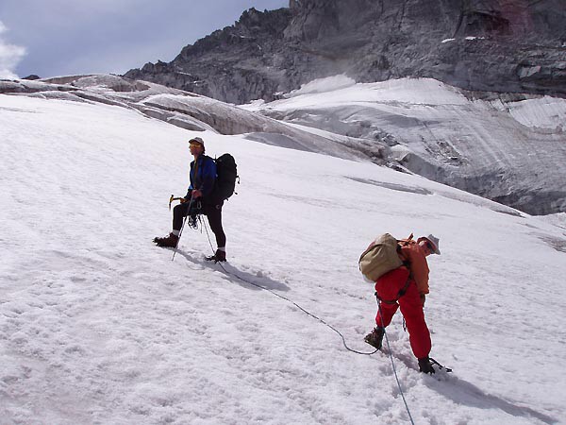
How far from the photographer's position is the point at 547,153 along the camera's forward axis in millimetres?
42844

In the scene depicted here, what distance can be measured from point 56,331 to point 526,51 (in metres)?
77.2

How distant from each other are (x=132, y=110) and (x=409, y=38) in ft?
198

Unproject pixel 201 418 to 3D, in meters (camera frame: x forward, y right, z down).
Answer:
(2.81, -0.50, 1.27)

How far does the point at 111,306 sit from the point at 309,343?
5.83ft

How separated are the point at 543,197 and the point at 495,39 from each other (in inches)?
1650

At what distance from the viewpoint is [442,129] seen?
152ft

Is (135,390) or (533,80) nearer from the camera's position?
(135,390)

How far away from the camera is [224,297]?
4.79 meters

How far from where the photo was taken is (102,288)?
416 cm

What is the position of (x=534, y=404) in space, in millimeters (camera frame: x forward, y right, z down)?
(4078, 2249, 1718)

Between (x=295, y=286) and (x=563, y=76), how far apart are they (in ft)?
227

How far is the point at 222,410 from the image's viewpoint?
2943 millimetres

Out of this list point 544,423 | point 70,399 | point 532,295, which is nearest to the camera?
point 70,399

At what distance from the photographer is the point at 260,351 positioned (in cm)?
380

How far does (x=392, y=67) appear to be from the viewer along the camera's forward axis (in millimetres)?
71688

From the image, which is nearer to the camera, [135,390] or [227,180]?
[135,390]

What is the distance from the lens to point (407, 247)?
4301 mm

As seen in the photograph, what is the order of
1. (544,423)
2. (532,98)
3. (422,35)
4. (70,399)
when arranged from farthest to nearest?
(422,35) > (532,98) > (544,423) > (70,399)

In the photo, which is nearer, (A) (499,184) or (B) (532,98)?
(A) (499,184)

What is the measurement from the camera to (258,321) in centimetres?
438

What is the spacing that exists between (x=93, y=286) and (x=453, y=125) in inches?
1899

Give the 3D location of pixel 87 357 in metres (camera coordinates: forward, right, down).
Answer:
(3.07, -1.32, 0.98)
